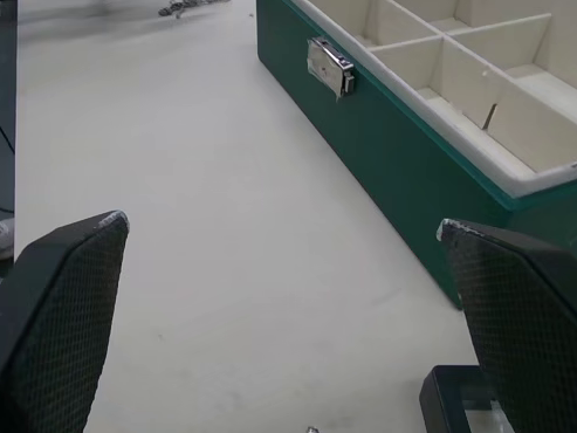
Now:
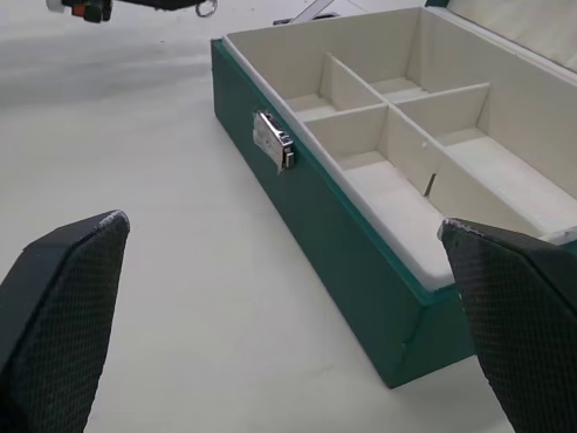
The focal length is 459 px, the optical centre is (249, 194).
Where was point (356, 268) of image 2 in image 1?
[425, 187]
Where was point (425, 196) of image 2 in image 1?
[483, 128]
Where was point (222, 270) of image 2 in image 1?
[278, 201]
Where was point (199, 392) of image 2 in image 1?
[264, 313]
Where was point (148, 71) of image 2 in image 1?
[186, 18]
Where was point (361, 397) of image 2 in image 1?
[430, 318]
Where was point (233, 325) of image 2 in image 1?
[293, 252]
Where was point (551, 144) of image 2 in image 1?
out of view
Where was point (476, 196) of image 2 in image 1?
[544, 123]
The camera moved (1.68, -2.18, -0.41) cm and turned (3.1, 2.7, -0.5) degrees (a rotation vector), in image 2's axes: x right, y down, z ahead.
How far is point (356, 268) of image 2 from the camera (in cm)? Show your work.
In image 1: (425, 187)
Lens distortion: small
Without the rotation = (425, 187) rotated by (-3.1, -2.7, 0.5) degrees = (401, 213)
Parallax in y = 213 − 268 = -55 px
Pixels from centre = 213 − 194 = 19 px
Depth = (focal length × move down − pixels from centre × move ahead) / parallax = (459 × (-2.18) − 19 × (-0.41)) / (-55) = (-1000.62 − (-7.79)) / (-55) = -992.83 / (-55) = 18.1 cm
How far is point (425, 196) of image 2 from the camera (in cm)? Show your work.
In image 1: (483, 128)
Lens distortion: small
Without the rotation = (483, 128) rotated by (-3.1, -2.7, 0.5) degrees = (455, 156)
Parallax in y = 156 − 196 = -40 px
Pixels from centre = 156 − 194 = -38 px
Depth = (focal length × move down − pixels from centre × move ahead) / parallax = (459 × (-2.18) − (-38) × (-0.41)) / (-40) = (-1000.62 − 15.58) / (-40) = -1016.2 / (-40) = 25.4 cm
